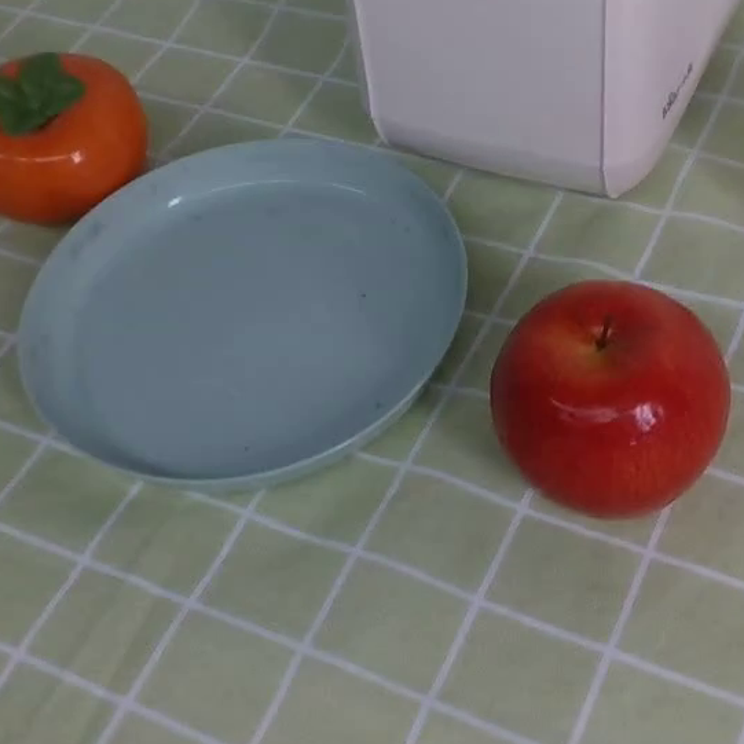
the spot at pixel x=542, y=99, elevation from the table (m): 0.08
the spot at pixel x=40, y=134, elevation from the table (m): 0.05
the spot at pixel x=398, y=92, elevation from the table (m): 0.07
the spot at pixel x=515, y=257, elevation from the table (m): 0.00
